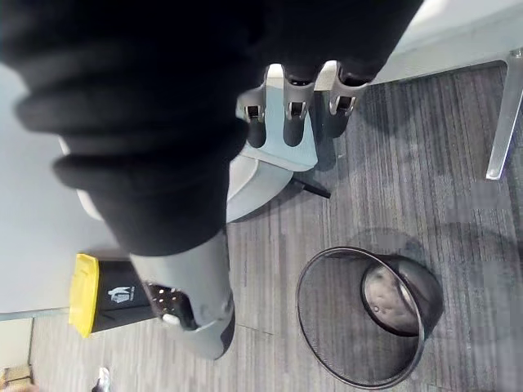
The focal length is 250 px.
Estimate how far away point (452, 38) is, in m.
0.146
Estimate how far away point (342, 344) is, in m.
0.673
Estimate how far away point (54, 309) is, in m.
1.258
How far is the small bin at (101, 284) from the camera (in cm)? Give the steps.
Physical span ≈ 34.7 cm
Edges: (93, 256), (114, 327)
Span in pixels = √((114 - 93)² + (327 - 256)²) = 74 px
Distance = focal length × physical span / span in pixels = 250 × 34.7 / 74 = 117.2 cm
